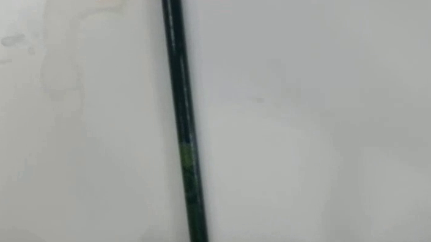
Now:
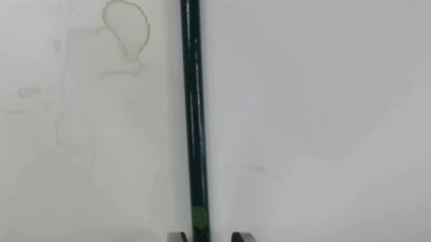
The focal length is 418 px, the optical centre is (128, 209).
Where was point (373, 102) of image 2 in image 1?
[369, 16]
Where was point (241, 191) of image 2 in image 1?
[234, 125]
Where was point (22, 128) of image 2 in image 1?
[7, 78]
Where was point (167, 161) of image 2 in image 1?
[155, 99]
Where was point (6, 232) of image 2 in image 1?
out of view
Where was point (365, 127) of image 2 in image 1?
[362, 44]
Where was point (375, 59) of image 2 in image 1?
out of view
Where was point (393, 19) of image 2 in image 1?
out of view
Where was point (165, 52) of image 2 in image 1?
out of view
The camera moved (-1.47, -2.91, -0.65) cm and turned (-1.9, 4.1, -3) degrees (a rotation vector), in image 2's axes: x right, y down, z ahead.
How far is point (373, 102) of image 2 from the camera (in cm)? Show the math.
Same point in image 1: (369, 16)
Lens distortion: small
Corrected for the turn = (369, 16) rotated by (1.9, -4.1, 3) degrees = (344, 19)
Disparity in y = 19 - 102 = -83 px
Pixels from centre = 19 - 209 = -190 px
Depth = (focal length · move down - pixels from centre · move ahead) / disparity = (418 · (-2.91) - (-190) · (-0.65)) / (-83) = (-1216.38 - 123.5) / (-83) = -1339.88 / (-83) = 16.1 cm
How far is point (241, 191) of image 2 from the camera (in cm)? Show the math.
Same point in image 1: (234, 125)
Lens distortion: small
Corrected for the turn = (234, 125) rotated by (1.9, -4.1, 3) degrees = (208, 117)
Disparity in y = 117 - 191 = -74 px
Pixels from centre = 117 - 209 = -92 px
Depth = (focal length · move down - pixels from centre · move ahead) / disparity = (418 · (-2.91) - (-92) · (-0.65)) / (-74) = (-1216.38 - 59.8) / (-74) = -1276.18 / (-74) = 17.2 cm
